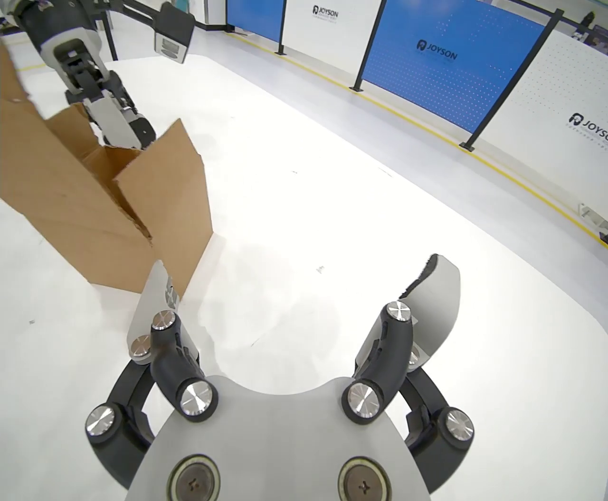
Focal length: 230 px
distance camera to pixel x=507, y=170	1.98 meters
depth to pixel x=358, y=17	2.26 meters
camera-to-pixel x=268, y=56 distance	3.02 meters
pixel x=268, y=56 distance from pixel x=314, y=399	3.97 meters
